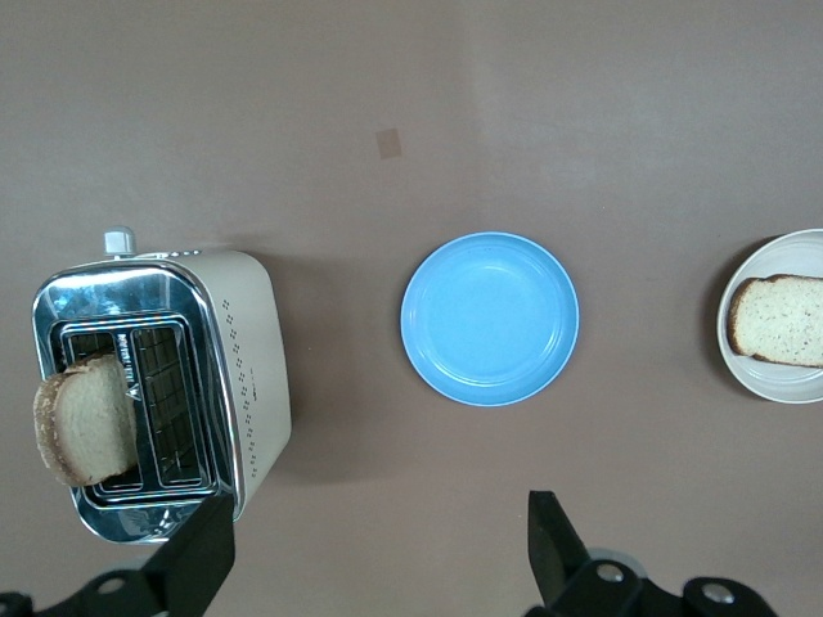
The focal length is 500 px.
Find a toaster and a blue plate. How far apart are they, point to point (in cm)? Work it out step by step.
Toaster: at (187, 318), depth ≈ 39.8 cm
Blue plate: at (490, 314), depth ≈ 57.1 cm
Offset across the image ≈ 26.9 cm
Depth offset = 57.1 − 39.8 = 17.3 cm
Distance = √(offset across the image² + depth offset²) = √(26.9² + 17.3²) = 32.0 cm
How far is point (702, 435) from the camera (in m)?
0.599
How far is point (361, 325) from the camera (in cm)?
58.4
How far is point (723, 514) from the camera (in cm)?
61.6
